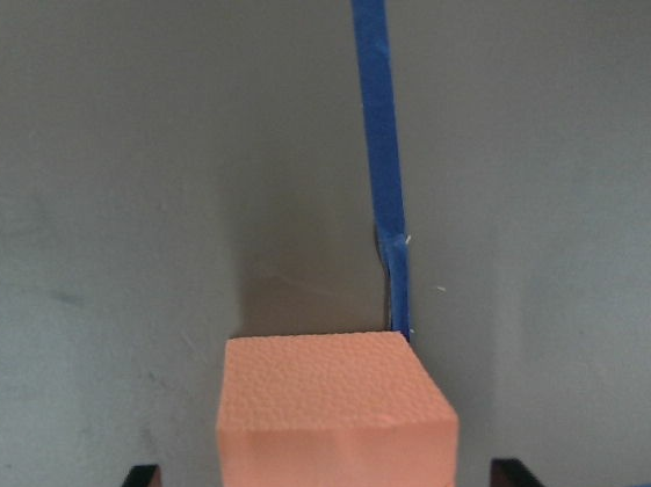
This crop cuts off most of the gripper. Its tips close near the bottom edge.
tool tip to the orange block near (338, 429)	0.040 m
